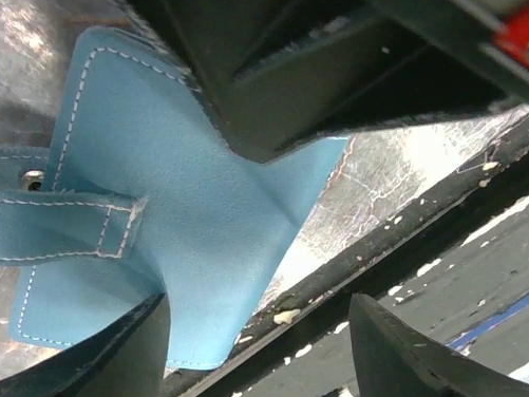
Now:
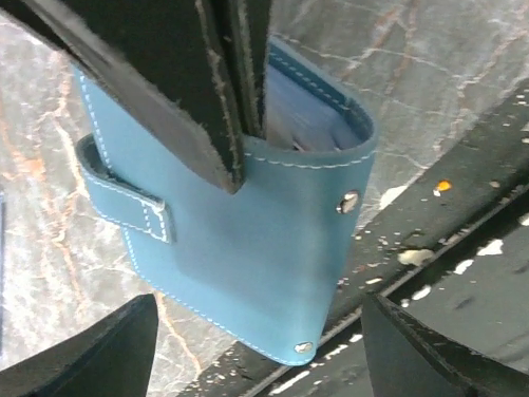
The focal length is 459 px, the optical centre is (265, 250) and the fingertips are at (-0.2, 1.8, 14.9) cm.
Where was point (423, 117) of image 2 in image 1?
[340, 220]
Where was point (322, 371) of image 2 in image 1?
out of view
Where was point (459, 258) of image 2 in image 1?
[337, 318]
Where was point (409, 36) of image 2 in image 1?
[346, 157]
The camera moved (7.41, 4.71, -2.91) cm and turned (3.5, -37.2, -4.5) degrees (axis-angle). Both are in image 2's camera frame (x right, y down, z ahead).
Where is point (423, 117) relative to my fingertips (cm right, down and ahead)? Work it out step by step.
Same point in image 1: (340, 220)
Lens distortion: small
Without the rotation = (340, 220) rotated by (-3.5, 37.2, 4.5) degrees = (750, 267)
Disparity in x = 750 - 423 = 327 px
Pixels from centre = 750 - 265 = 485 px
Depth = (focal length * move right - pixels from centre * move ahead) / disparity = (459 * 7.41 - 485 * (-2.91)) / 327 = (3401.19 - (-1411.35)) / 327 = 4812.54 / 327 = 14.7 cm
Right of the camera = (x - centre x) * depth / focal length = (423 - 265) * 14.7 / 459 = 5.1 cm
Down from the camera = (y - centre y) * depth / focal length = (117 - 250) * 14.7 / 459 = -4.3 cm
From the fingertips = (right, down, depth) - fingertips = (5.1, -4.3, 14.7) - (-0.2, 1.8, 14.9) = (5.3, -6.1, -0.2) cm
Between the fingers? no
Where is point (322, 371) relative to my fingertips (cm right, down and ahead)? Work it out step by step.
Same point in image 1: out of view, so can't triangulate
Depth by eye ~ 23.3 cm
Right of the camera = (x - centre x) * depth / focal length = (322 - 265) * 23.3 / 459 = 2.9 cm
Down from the camera = (y - centre y) * depth / focal length = (371 - 250) * 23.3 / 459 = 6.1 cm
From the fingertips = (right, down, depth) - fingertips = (2.9, 6.1, 23.3) - (-0.2, 1.8, 14.9) = (3.1, 4.3, 8.4) cm
Between the fingers? no
